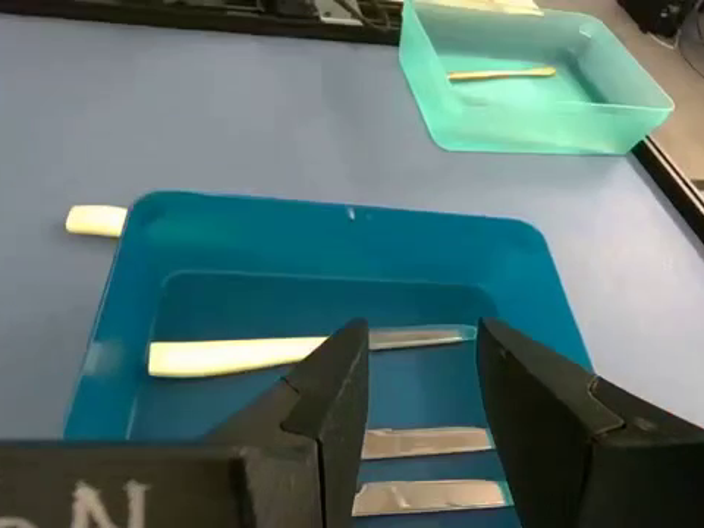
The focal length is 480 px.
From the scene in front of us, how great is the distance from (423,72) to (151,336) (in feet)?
1.14

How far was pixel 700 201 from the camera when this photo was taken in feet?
1.48

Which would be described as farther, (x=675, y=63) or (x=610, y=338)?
(x=675, y=63)

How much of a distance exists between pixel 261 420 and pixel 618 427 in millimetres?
46

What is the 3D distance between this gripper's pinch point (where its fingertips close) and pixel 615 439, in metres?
0.05

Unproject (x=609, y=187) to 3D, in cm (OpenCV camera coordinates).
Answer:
(26.4, -7.9, 46.8)

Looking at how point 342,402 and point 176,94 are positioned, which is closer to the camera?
point 342,402

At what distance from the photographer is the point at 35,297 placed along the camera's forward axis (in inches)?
11.81

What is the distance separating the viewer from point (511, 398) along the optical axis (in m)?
0.09

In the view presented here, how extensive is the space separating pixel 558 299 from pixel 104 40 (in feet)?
1.53

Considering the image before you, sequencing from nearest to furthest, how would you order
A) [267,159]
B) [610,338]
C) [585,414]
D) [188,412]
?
[585,414] → [188,412] → [610,338] → [267,159]

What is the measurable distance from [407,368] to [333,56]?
36.8 cm

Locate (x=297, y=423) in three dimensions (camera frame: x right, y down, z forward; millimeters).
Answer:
(-7, 20, 62)

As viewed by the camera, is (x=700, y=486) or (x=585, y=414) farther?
(x=585, y=414)

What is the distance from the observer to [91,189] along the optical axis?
0.36 metres

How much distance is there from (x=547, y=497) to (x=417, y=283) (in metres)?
0.28

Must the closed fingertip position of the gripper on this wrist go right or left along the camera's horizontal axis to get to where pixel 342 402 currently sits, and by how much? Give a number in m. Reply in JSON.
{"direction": "left", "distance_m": 0.021}

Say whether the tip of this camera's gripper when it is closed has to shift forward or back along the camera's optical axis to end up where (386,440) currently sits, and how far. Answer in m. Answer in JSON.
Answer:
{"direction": "forward", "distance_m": 0.169}

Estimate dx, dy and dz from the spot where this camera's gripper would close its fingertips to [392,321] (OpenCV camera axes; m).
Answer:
(0.009, 0.022, 0.220)

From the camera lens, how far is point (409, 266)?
0.34m

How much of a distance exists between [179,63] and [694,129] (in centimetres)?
271.0

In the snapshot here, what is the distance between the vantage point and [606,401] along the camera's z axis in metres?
0.07

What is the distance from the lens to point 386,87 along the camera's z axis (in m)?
0.51

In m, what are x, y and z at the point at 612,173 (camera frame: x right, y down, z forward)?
(0.275, -0.096, 0.483)

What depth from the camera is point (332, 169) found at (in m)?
0.41

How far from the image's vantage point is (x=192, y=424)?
26.8cm

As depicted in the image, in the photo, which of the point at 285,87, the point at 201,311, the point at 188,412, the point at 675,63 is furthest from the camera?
the point at 675,63
